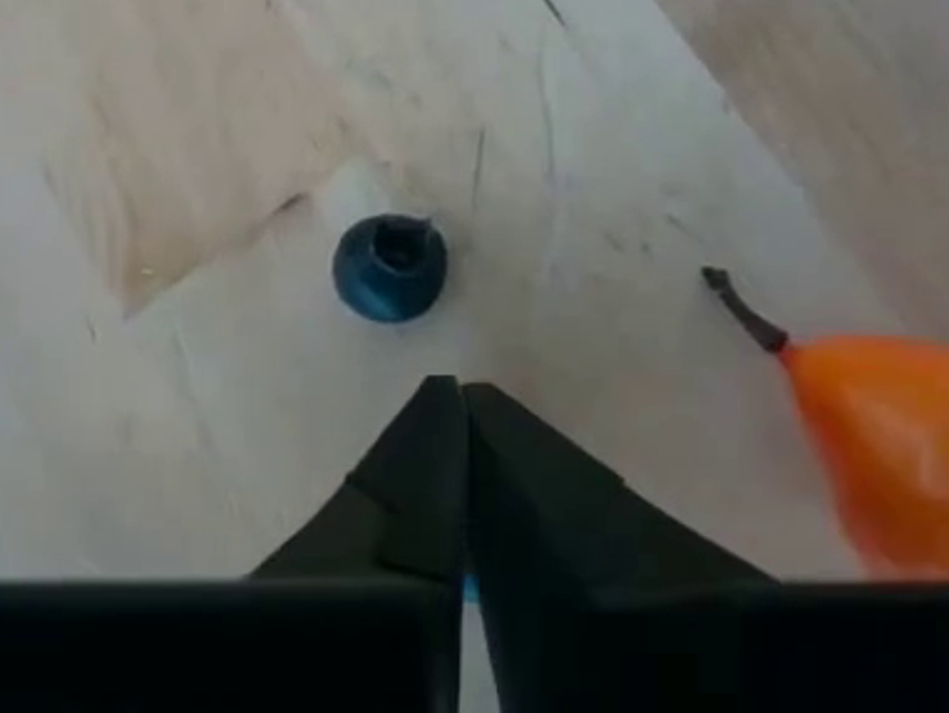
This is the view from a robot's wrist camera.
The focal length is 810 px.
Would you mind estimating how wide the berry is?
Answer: 0.6 inches
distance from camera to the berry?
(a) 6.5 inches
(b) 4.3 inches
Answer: b
